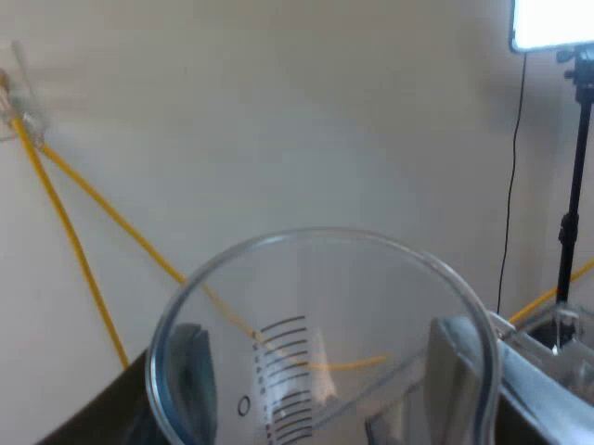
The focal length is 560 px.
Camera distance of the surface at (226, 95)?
Its depth is about 84 cm.

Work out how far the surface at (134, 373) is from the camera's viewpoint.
Approximately 9 cm.

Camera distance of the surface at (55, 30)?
About 74 cm.

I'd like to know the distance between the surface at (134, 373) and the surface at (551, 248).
Close to 129 cm.

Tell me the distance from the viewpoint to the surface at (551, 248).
Approximately 125 cm.

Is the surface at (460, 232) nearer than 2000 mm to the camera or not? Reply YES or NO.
YES

